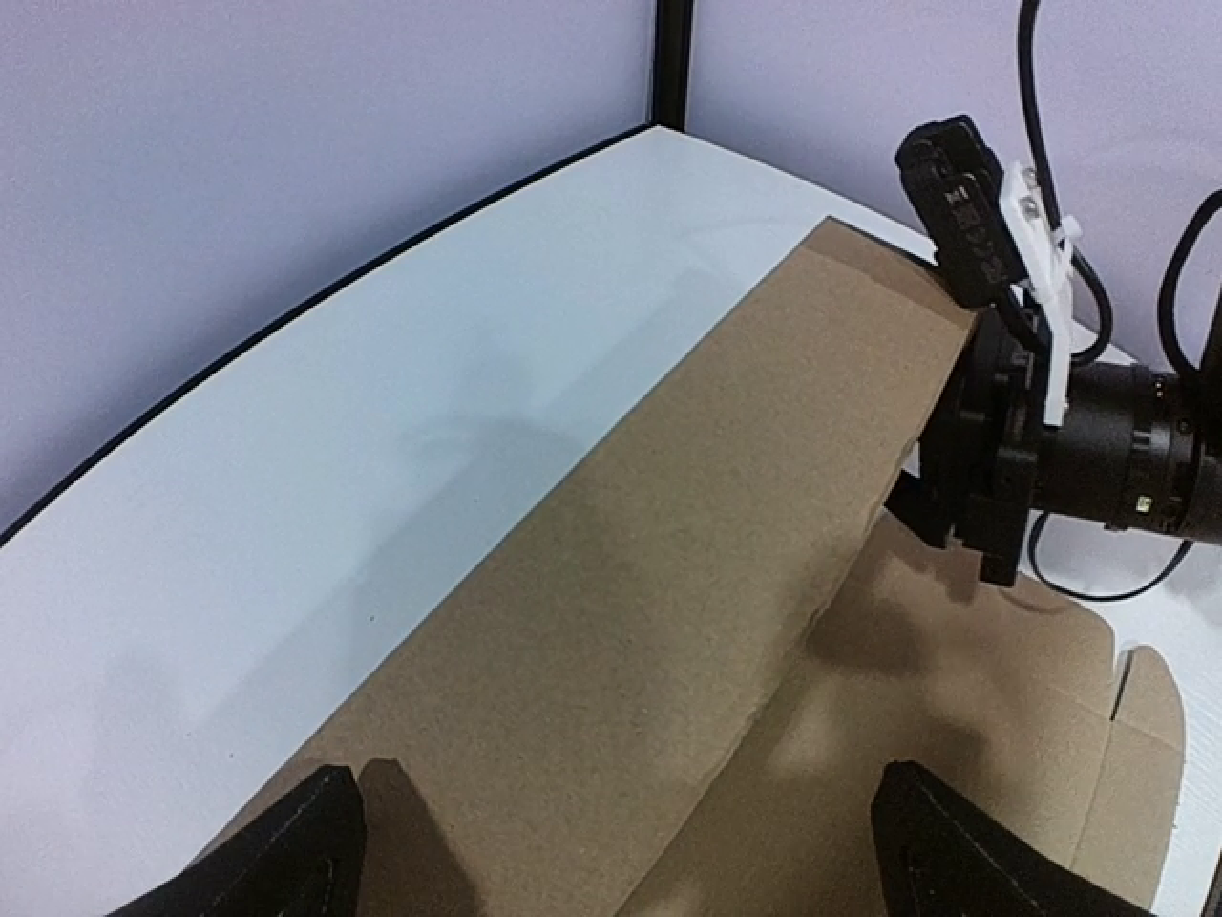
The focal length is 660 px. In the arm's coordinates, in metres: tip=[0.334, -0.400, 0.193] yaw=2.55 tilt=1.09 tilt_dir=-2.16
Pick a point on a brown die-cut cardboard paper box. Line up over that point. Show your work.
Brown die-cut cardboard paper box: at (621, 726)
Where the gripper would land: (610, 816)
Gap right in the image ≈ 0.002 m
Gap up in the image ≈ 0.017 m
Image right, in the arm's axes = (cos(yaw), sin(yaw)) = (cos(2.55), sin(2.55)) = (-0.830, 0.558)
Image up, in the arm's axes = (-sin(yaw), cos(yaw)) = (-0.558, -0.830)
Move = gap right × image right + gap up × image up = 0.002 × (-0.830, 0.558) + 0.017 × (-0.558, -0.830) = (-0.011, -0.013) m
Target = tip + move = (0.334, -0.400) + (-0.011, -0.013) = (0.323, -0.413) m
Distance to move = √((-0.011)² + (-0.013)²) = 0.017 m
Already lined up (within 0.02 m)? 0.017 < 0.02, so yes
